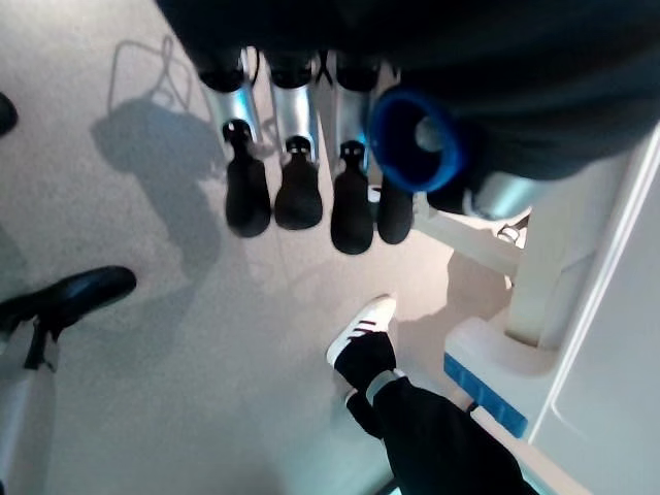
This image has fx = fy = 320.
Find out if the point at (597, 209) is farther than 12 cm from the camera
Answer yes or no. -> Yes.
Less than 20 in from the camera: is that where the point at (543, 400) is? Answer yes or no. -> Yes.
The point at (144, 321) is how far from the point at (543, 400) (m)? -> Approximately 0.649 m.
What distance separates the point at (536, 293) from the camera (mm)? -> Approximately 329 mm.
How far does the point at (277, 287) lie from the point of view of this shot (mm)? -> Approximately 764 mm.
